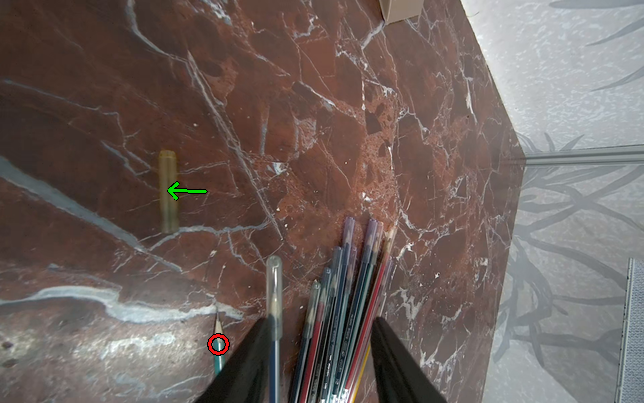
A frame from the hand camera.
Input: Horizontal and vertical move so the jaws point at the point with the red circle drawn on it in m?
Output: left 0.075 metres, then down 0.076 metres
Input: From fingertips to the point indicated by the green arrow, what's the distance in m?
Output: 0.118 metres
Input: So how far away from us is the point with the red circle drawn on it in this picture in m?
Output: 0.167 metres
